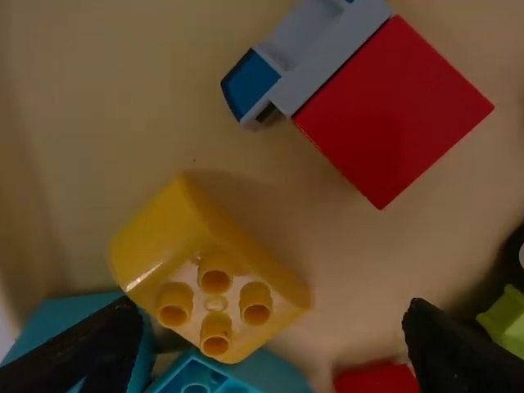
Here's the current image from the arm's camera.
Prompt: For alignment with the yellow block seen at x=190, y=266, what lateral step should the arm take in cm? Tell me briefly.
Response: Maybe 2.2 centimetres to the left.

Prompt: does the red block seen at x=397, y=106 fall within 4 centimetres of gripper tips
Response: No

